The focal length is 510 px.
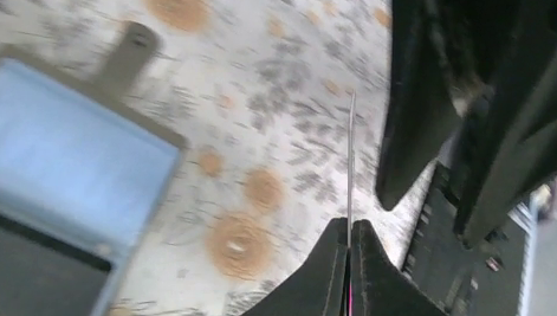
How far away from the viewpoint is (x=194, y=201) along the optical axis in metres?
0.30

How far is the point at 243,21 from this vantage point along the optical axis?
0.39 meters

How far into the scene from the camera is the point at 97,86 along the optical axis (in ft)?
0.98

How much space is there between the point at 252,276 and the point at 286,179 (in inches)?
2.84

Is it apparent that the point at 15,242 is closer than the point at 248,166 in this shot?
Yes

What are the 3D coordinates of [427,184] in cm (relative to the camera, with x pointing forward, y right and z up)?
(41.0, 12.4, -2.2)

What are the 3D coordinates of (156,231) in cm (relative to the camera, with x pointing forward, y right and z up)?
(28.4, -6.3, -3.9)

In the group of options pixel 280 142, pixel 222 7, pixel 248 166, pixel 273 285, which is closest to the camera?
pixel 273 285

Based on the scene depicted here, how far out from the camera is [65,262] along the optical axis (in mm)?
245

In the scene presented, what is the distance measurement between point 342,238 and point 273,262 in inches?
7.60

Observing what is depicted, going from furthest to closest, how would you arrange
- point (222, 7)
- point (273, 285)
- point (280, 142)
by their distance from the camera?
point (222, 7) > point (280, 142) > point (273, 285)

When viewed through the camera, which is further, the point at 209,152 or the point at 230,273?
the point at 209,152

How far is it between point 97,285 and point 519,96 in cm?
20.0

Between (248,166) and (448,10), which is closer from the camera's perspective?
(448,10)

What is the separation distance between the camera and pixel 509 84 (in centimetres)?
15.1

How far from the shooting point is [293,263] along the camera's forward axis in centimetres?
31.7

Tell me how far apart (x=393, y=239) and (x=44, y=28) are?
0.26 meters

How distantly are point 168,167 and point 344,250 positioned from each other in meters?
0.19

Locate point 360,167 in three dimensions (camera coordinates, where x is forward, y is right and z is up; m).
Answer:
(0.382, 0.063, -0.007)

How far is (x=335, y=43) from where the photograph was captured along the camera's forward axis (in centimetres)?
43.3

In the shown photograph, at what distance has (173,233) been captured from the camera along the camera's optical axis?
0.29 metres

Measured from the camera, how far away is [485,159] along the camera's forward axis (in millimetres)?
157

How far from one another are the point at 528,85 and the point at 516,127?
1.4 cm
